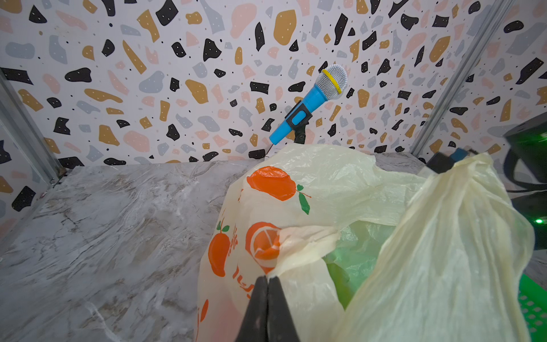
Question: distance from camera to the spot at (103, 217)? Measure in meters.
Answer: 0.388m.

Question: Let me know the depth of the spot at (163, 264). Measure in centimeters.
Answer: 33.1cm.

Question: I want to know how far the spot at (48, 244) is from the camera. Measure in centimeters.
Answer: 33.4cm.

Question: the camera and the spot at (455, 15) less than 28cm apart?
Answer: No.

